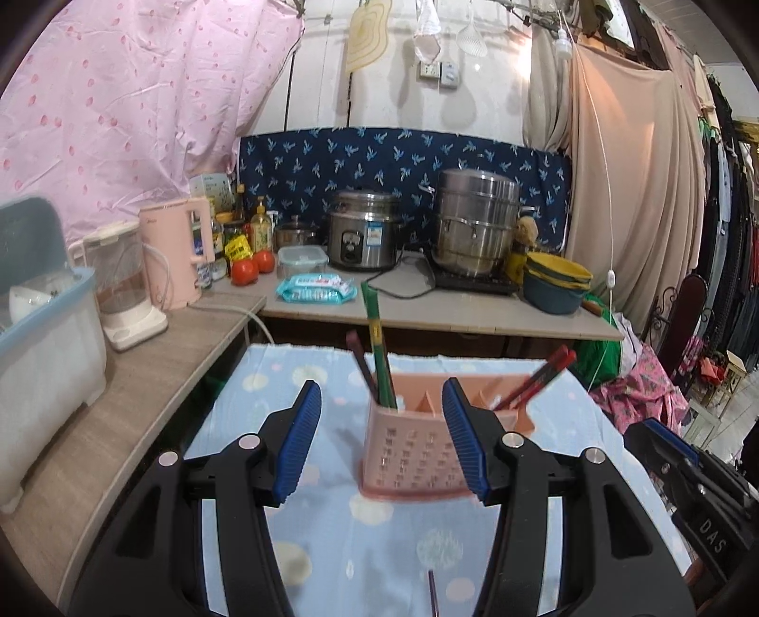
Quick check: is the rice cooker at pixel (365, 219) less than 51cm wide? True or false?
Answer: True.
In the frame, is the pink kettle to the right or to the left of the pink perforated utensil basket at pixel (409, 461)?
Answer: Left.
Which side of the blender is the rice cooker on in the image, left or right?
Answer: Right.
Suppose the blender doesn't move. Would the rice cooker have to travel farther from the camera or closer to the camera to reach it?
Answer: Closer.
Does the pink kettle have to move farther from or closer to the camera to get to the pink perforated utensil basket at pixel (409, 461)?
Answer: Closer.
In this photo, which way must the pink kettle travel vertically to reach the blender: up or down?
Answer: Down.
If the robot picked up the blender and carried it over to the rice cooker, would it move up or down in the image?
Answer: Up.
